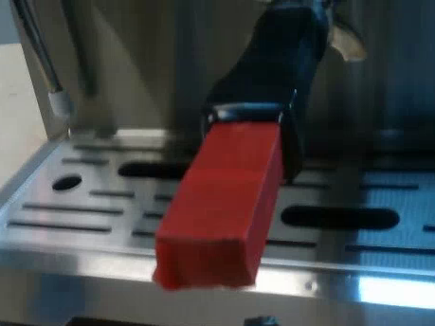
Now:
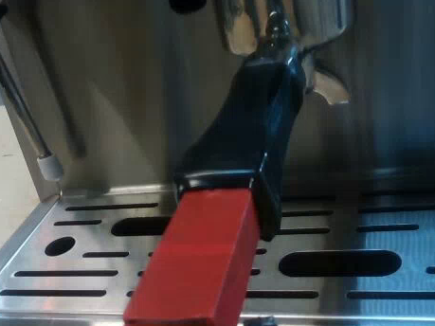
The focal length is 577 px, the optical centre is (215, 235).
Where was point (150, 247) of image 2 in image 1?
[156, 190]
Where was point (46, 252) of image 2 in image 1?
[53, 187]
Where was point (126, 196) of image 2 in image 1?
[133, 139]
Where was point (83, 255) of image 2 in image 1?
[90, 193]
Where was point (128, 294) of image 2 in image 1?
[133, 232]
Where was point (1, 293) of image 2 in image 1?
[8, 223]
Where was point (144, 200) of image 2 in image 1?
[151, 144]
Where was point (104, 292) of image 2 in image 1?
[110, 229]
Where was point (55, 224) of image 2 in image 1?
[62, 160]
